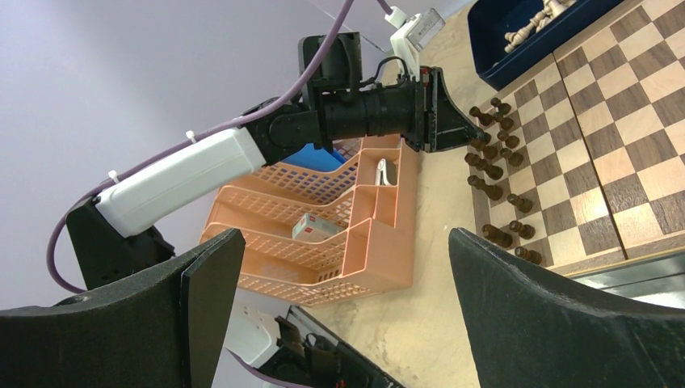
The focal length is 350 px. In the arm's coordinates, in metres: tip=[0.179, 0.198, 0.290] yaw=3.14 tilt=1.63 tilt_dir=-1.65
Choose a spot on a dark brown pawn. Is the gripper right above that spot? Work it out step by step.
Dark brown pawn: pixel (524, 229)
Where the gripper would land: (640, 358)
Error right in the picture ≈ -0.032 m
Error up in the picture ≈ 0.135 m
Picture right, in the arm's axes = (cos(yaw), sin(yaw)) = (cos(3.14), sin(3.14)) = (-1.000, 0.002)
Picture up, in the arm's axes = (-sin(yaw), cos(yaw)) = (-0.002, -1.000)
Move = error right × picture right + error up × picture up = -0.032 × (-1.000, 0.002) + 0.135 × (-0.002, -1.000) = (0.032, -0.135) m
Target = tip + move = (0.179, 0.198) + (0.032, -0.135) = (0.211, 0.063) m
Distance to move = √(0.032² + (-0.135)²) = 0.139 m
Lined up (within 0.02 m)? 0.139 ≥ 0.02, so no
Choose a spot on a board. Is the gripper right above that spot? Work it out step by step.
Board: pixel (621, 69)
Where the gripper would land: (640, 358)
Error right in the picture ≈ 0.121 m (measured in the arm's xy plane; from this camera angle, the point appears left of the landing spot)
Error up in the picture ≈ 0.244 m
Picture right, in the arm's axes = (cos(yaw), sin(yaw)) = (cos(3.14), sin(3.14)) = (-1.000, 0.002)
Picture up, in the arm's axes = (-sin(yaw), cos(yaw)) = (-0.002, -1.000)
Move = error right × picture right + error up × picture up = 0.121 × (-1.000, 0.002) + 0.244 × (-0.002, -1.000) = (-0.121, -0.244) m
Target = tip + move = (0.179, 0.198) + (-0.121, -0.244) = (0.058, -0.046) m
Distance to move = √((-0.121)² + (-0.244)²) = 0.272 m
Lined up (within 0.02 m)? 0.272 ≥ 0.02, so no
